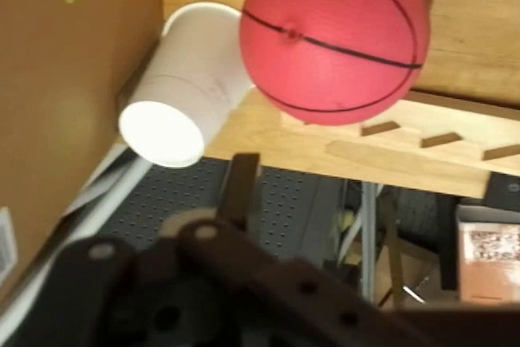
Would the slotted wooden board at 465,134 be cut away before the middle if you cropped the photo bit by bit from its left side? no
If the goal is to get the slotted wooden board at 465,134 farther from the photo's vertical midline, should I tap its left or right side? left
